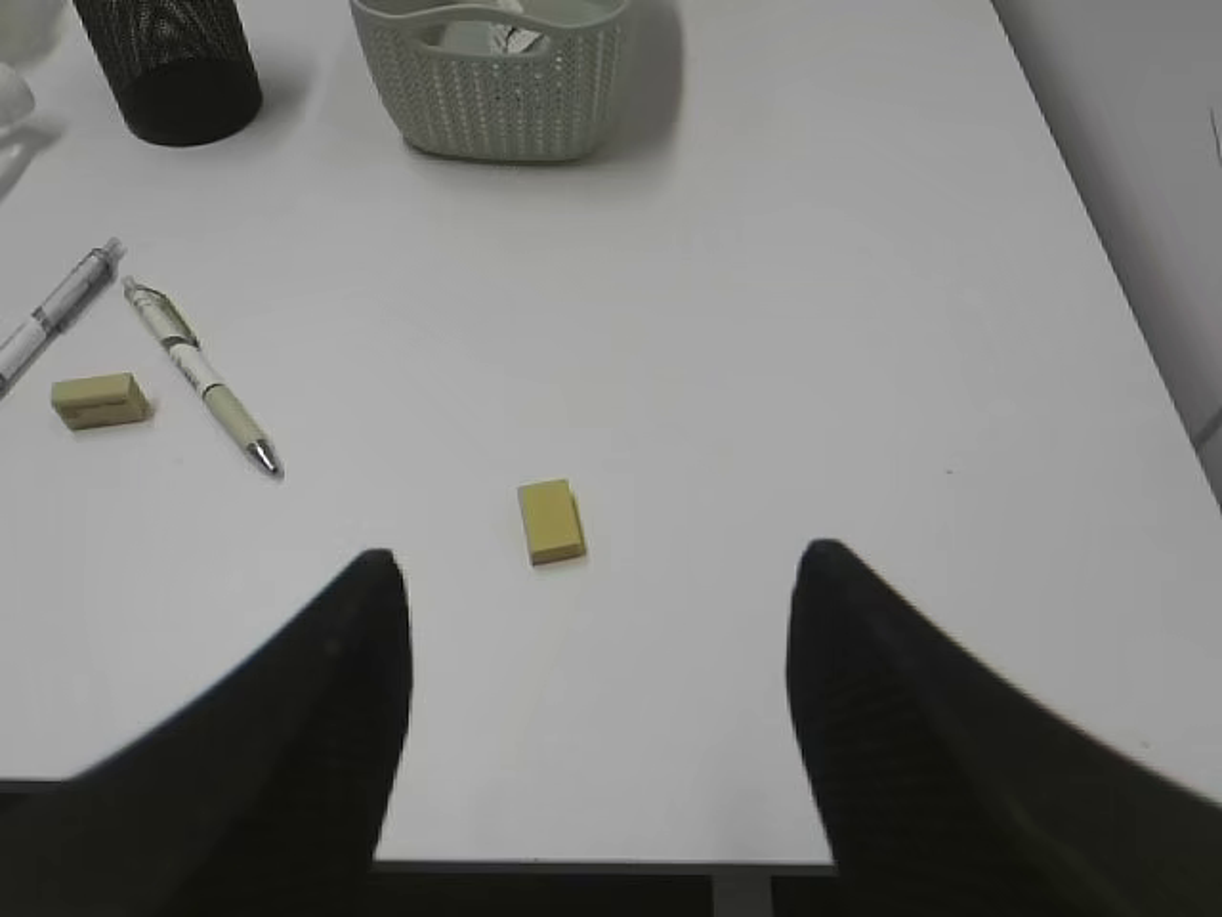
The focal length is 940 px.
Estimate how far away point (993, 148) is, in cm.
54.2
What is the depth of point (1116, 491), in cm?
40.2
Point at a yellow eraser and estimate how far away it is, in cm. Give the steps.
Location: (548, 507)
Edges: (543, 481), (559, 560)
Span in pixels = √((559 - 543)² + (560 - 481)²) = 81 px
True span ≈ 3.4 cm
Distance from the camera = focal length × true span / span in pixels = 940 × 3.4 / 81 = 39.5 cm
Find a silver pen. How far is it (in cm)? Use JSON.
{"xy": [163, 319], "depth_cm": 44.0}
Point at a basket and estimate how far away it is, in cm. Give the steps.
Location: (461, 100)
Edges: (375, 81), (625, 81)
Span in pixels = 625 - 375 = 250 px
True span ≈ 13.1 cm
Distance from the camera = focal length × true span / span in pixels = 940 × 13.1 / 250 = 49.3 cm
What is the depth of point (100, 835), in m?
0.06
